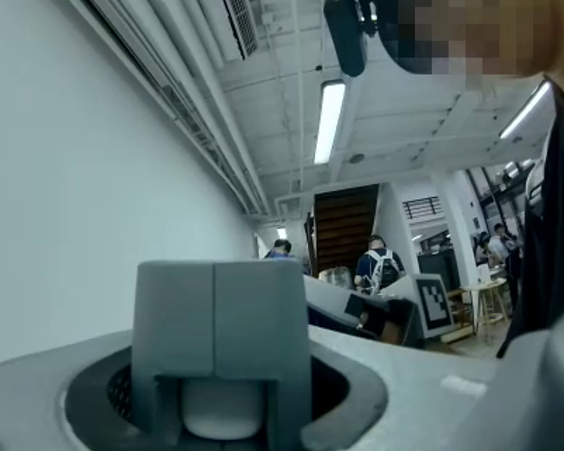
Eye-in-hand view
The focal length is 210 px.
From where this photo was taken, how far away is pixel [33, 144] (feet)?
It's 1.3 feet away.
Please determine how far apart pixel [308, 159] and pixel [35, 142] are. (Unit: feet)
Estimated: 9.8 feet.
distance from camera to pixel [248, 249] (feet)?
Pixel [248, 249] sits about 12.2 feet away.
